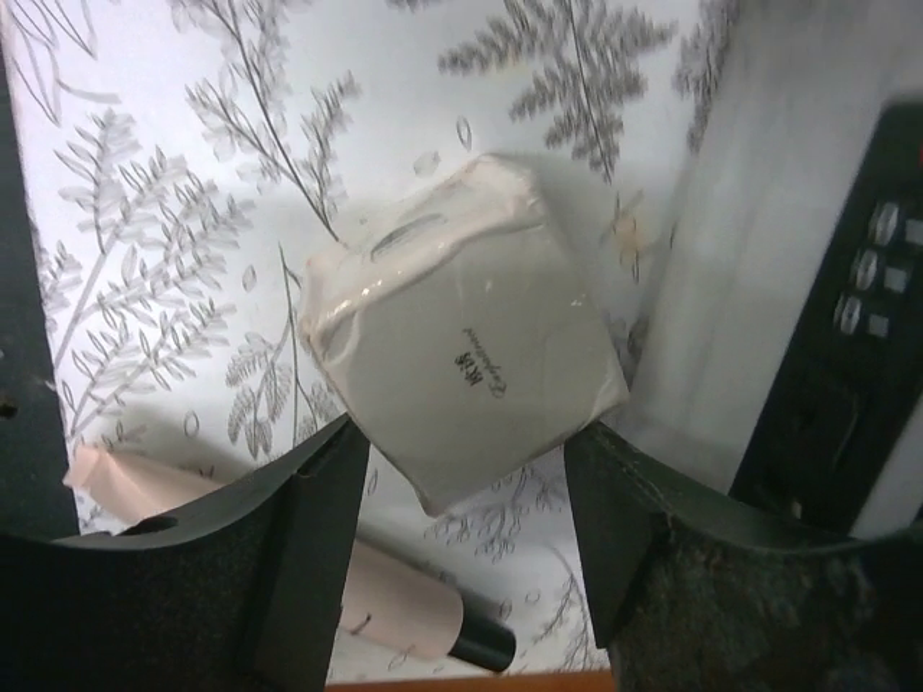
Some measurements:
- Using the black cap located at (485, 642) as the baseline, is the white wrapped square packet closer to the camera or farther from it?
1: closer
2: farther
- 1
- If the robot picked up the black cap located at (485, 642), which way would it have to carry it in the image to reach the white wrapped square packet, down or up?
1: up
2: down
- 1
